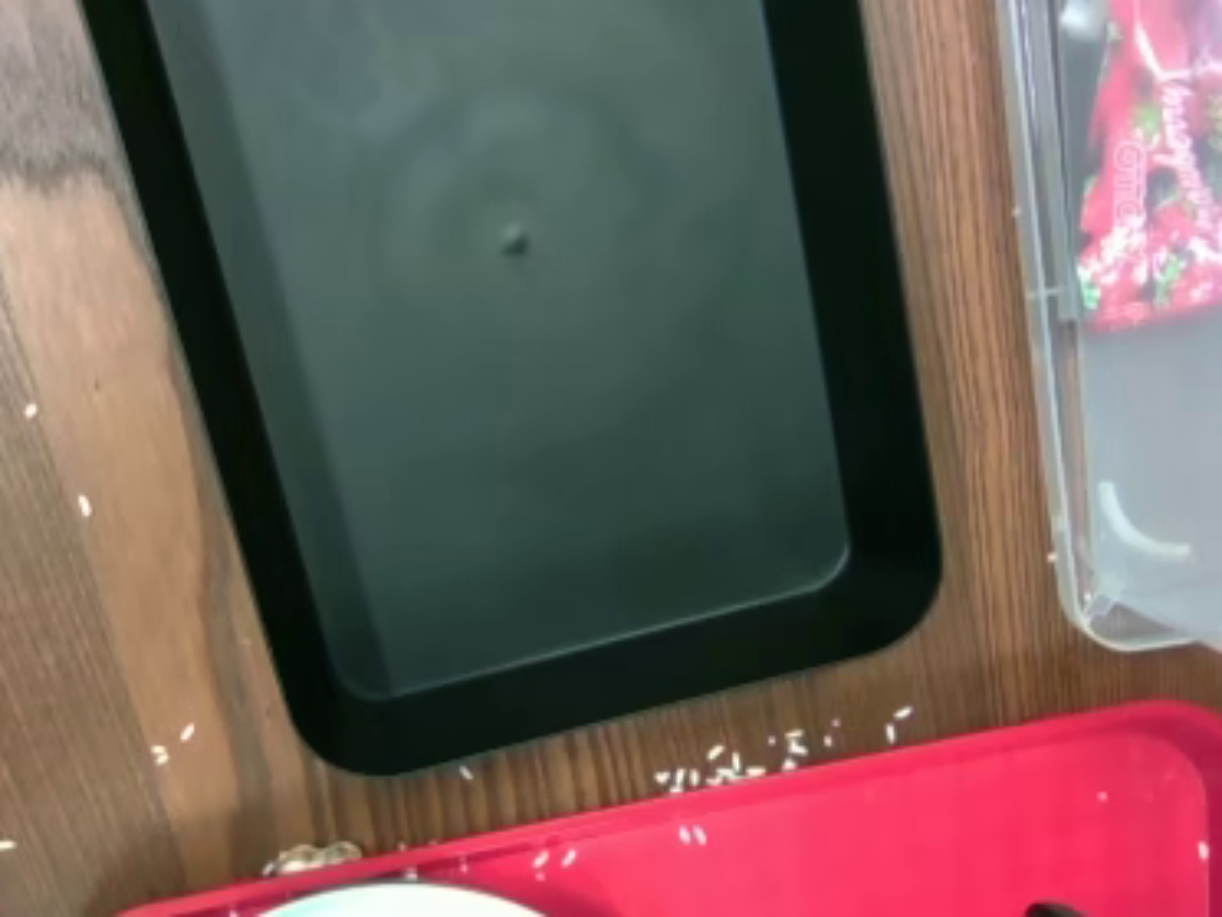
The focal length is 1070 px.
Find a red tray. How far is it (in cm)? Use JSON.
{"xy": [799, 898], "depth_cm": 36.1}
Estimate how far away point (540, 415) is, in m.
0.321
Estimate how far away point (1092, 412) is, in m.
0.330
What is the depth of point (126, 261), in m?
0.304
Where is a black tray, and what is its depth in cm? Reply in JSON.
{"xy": [514, 202], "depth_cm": 30.8}
